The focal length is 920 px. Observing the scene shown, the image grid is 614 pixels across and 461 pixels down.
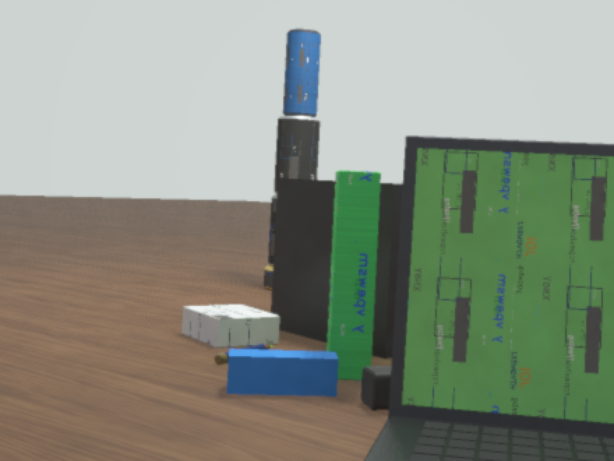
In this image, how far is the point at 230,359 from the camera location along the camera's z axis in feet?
2.387

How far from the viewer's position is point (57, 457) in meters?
0.555

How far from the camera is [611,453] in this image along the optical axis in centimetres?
55.6

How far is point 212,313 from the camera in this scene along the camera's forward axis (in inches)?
37.36

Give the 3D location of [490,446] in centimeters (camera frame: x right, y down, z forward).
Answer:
(11.1, 13.0, 56.2)

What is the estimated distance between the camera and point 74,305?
1.171 metres

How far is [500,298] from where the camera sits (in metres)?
0.619

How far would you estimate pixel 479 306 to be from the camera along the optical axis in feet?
2.040

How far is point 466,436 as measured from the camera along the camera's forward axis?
0.582 meters

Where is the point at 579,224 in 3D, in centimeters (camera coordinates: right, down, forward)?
(18.3, -0.4, 61.0)

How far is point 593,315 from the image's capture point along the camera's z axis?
0.605m
